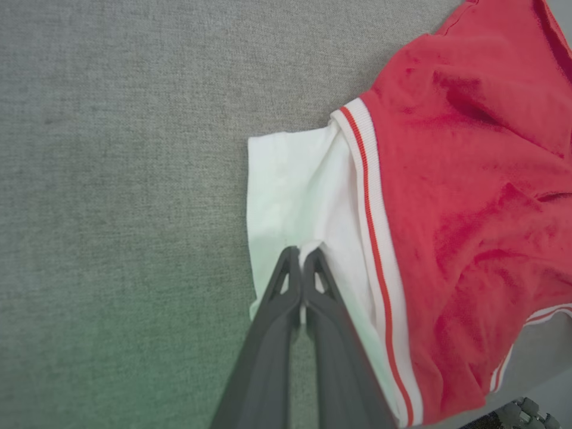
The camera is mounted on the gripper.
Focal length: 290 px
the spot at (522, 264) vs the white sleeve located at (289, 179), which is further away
I'd go with the spot at (522, 264).
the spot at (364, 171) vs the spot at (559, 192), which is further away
I'd go with the spot at (559, 192).
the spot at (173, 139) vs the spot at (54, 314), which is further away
I'd go with the spot at (173, 139).
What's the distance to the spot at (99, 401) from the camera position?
Roughly 108 millimeters from the viewpoint.
